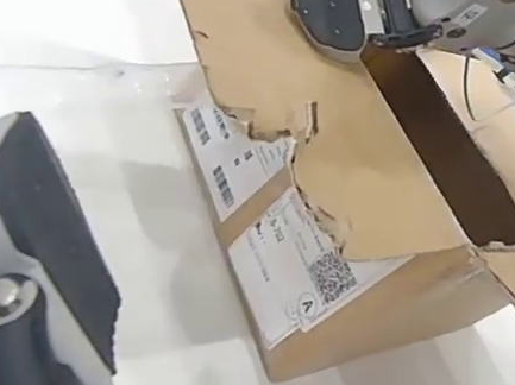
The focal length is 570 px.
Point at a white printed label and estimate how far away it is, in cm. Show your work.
Pixel: (295, 279)
Edges: (271, 207), (340, 307)
Span in the image = sqrt((340 - 271)^2 + (307 - 207)^2) = 121 px
True span ≈ 7.8 cm
Distance from the camera = focal length * true span / span in the image = 570 * 7.8 / 121 = 36.7 cm
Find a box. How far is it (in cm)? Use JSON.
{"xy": [381, 219], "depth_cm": 28.0}
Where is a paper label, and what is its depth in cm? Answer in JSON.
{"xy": [238, 166], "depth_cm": 39.6}
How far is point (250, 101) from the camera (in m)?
0.284
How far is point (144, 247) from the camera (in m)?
0.352
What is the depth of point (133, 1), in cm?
51.6
